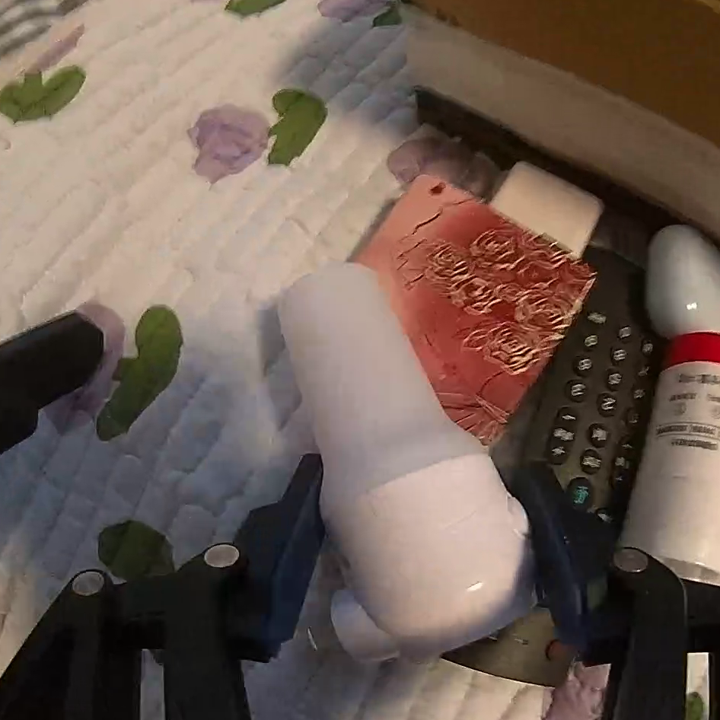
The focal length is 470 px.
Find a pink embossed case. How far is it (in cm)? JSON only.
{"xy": [486, 307], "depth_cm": 14.8}
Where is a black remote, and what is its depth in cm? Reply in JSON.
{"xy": [602, 399], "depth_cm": 14.4}
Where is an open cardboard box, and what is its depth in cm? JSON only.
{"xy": [654, 32], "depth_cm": 9.9}
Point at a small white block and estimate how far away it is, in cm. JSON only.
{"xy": [550, 203], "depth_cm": 16.9}
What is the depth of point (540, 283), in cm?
14.7
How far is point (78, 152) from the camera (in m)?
0.139
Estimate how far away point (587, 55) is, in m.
0.120
